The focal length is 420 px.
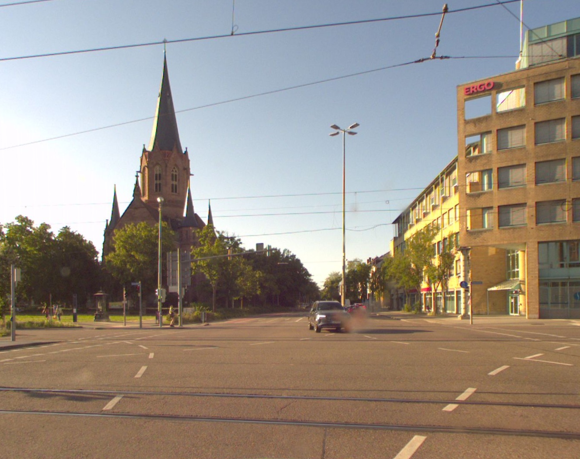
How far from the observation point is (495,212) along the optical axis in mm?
41706

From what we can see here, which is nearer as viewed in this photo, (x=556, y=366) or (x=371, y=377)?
(x=371, y=377)

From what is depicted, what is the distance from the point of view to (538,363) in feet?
32.7

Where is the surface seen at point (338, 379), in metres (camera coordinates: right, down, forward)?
(0.91, 2.87, 8.00)

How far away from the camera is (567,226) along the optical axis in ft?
129

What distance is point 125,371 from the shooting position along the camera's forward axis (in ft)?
28.8

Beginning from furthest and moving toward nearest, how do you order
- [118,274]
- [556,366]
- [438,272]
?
[118,274] → [438,272] → [556,366]

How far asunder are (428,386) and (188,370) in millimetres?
4889

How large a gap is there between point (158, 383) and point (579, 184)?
4228 cm

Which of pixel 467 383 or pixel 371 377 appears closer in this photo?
pixel 467 383

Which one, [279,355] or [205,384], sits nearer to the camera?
[205,384]

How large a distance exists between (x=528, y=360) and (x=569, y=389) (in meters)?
3.63

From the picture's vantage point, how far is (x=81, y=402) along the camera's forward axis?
610 centimetres

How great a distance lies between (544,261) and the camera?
139ft

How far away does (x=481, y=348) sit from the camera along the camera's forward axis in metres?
13.9

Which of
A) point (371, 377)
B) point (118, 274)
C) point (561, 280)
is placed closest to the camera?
point (371, 377)

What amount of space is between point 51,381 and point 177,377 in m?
2.52

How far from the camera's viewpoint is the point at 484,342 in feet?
53.3

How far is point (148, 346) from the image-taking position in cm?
1466

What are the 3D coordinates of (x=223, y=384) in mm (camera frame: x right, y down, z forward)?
(-1252, 2826, 7440)

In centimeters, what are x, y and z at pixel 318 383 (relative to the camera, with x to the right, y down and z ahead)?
(50, 280, 755)

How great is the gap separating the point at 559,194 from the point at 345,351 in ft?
115

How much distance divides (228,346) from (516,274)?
45.6 m
